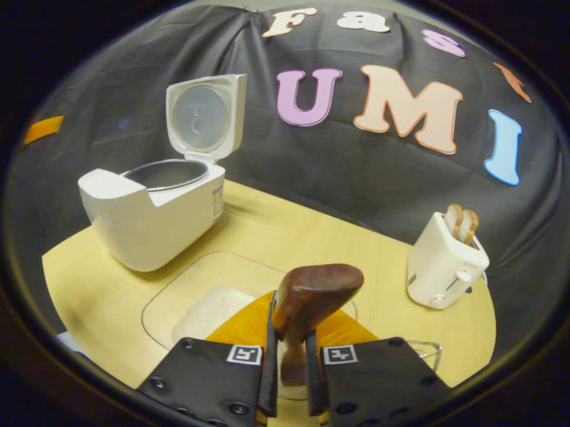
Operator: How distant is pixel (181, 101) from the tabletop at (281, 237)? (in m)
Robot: 0.436 m
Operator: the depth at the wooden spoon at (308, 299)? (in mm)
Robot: 65 mm
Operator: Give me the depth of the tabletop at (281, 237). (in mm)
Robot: 441 mm
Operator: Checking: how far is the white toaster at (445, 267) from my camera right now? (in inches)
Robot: 8.7 in
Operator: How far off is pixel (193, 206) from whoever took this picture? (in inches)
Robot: 11.1 in
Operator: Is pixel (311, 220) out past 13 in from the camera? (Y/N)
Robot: Y
